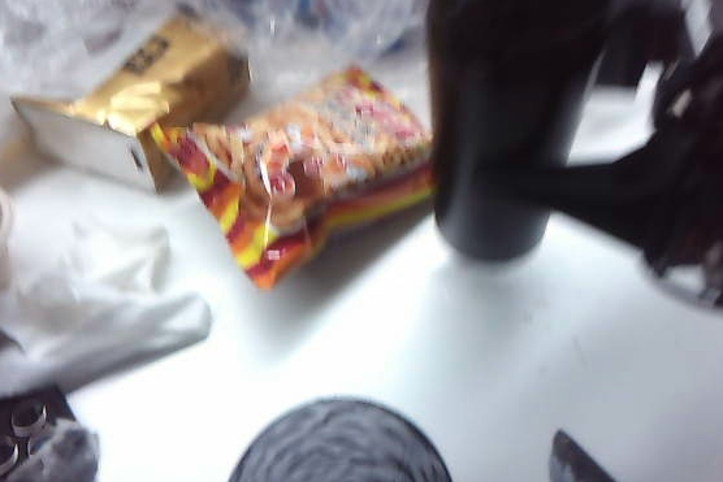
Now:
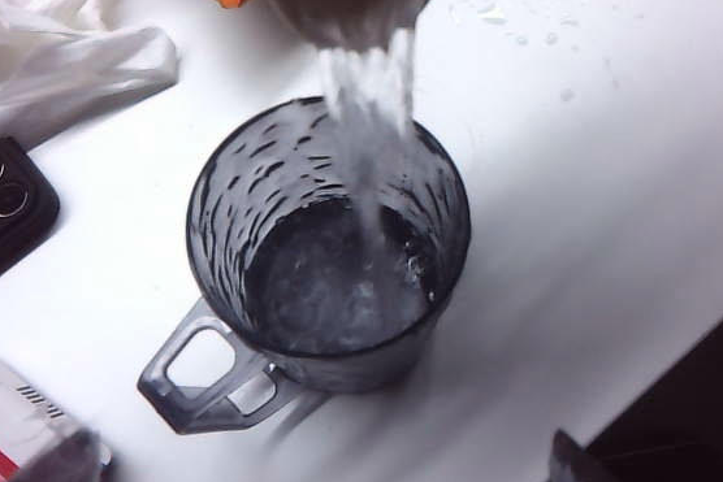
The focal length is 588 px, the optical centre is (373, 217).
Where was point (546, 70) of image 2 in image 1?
[525, 344]
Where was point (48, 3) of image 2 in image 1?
[110, 271]
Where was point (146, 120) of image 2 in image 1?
[175, 373]
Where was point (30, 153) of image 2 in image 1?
[69, 400]
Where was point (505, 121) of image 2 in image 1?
[491, 390]
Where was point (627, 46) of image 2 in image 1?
[593, 326]
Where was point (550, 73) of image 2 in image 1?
[529, 347]
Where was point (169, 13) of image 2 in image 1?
[207, 277]
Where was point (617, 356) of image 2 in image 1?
out of view
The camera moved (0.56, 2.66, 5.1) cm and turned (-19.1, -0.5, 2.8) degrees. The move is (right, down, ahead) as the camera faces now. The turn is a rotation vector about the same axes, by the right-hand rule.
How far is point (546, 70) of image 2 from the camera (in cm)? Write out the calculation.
In image 1: (525, 344)
Lens distortion: small
With the camera's turn undone = (525, 344) rotated by (19.1, 0.5, -2.8) degrees = (530, 138)
Shift in y = 138 − 70 = 68 px
Pixels from centre = 138 − 217 = -79 px
Depth = (focal length × move down − pixels from centre × move ahead) ÷ shift = (588 × 2.66 − (-79) × 5.1) ÷ 68 = (1564.08 − (-402.9)) ÷ 68 = 1966.98 ÷ 68 = 28.9 cm
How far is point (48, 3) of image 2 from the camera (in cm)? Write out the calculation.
In image 1: (110, 271)
Lens distortion: small
With the camera's turn undone = (110, 271) rotated by (19.1, 0.5, -2.8) degrees = (109, 85)
Shift in y = 85 − 3 = 82 px
Pixels from centre = 85 − 217 = -132 px
Depth = (focal length × move down − pixels from centre × move ahead) ÷ shift = (588 × 2.66 − (-132) × 5.1) ÷ 82 = (1564.08 − (-673.2)) ÷ 82 = 2237.28 ÷ 82 = 27.3 cm
